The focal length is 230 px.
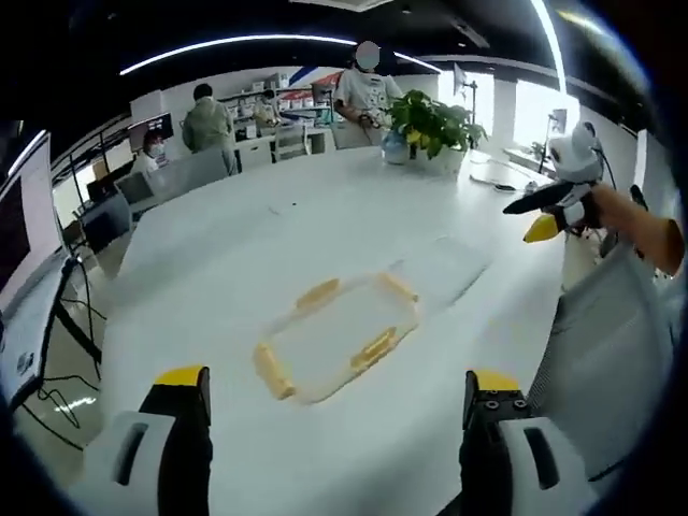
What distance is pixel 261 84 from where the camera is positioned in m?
4.14

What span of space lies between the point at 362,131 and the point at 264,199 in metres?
1.22

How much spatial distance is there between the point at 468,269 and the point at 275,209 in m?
0.46

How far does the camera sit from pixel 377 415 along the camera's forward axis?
0.18m

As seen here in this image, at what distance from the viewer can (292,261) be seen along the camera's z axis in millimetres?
371

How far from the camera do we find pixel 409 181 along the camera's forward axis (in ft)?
2.31

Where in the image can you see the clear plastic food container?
(339, 338)

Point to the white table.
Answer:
(323, 231)

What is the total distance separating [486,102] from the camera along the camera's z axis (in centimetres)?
294.6

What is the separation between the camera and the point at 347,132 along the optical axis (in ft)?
5.31

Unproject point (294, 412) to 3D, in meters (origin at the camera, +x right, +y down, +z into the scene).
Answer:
(-0.045, 0.140, 0.183)

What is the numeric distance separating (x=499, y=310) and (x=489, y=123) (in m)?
4.91

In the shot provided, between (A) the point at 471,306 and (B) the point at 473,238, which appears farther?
(B) the point at 473,238

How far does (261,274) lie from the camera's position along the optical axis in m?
0.35

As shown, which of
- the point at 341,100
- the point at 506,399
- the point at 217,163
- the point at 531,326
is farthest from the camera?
the point at 341,100

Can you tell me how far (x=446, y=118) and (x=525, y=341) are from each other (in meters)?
0.75

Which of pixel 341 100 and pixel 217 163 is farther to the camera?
pixel 341 100

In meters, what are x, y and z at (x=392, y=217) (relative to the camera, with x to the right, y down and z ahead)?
(0.114, -0.105, 0.482)

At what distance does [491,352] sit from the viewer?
0.695ft
